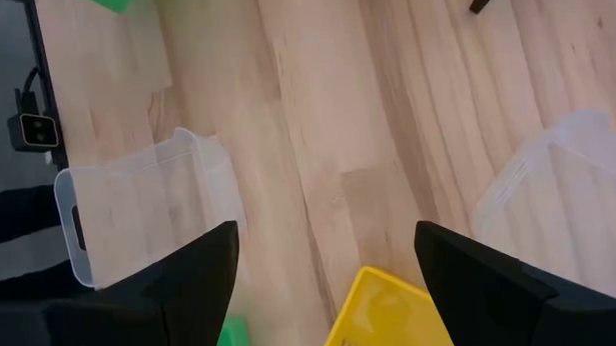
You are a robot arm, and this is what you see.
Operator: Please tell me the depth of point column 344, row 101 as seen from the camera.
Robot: Roughly 371 millimeters.
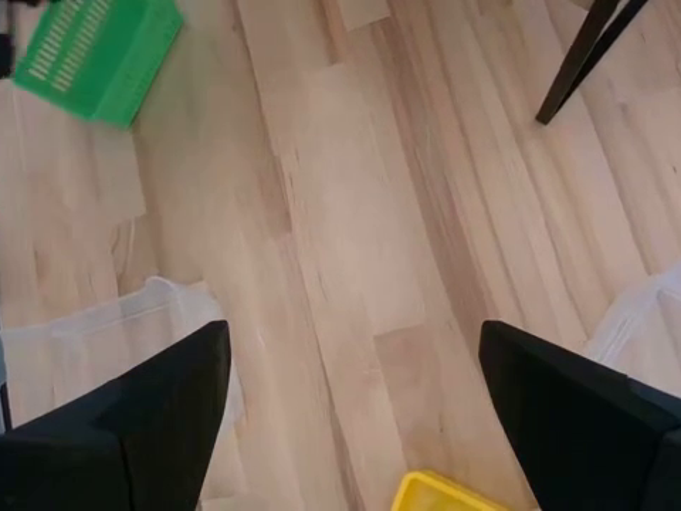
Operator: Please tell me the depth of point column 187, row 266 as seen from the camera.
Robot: Roughly 424 millimeters.
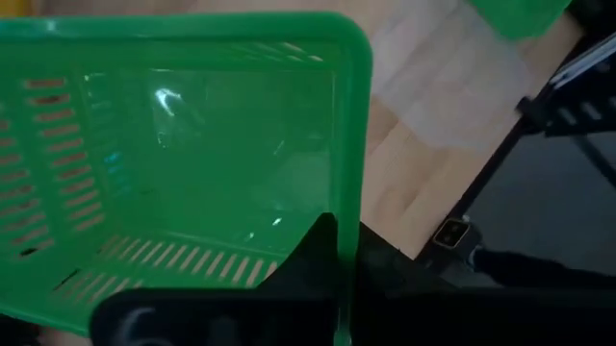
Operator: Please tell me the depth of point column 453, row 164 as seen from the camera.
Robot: Roughly 466 millimeters.
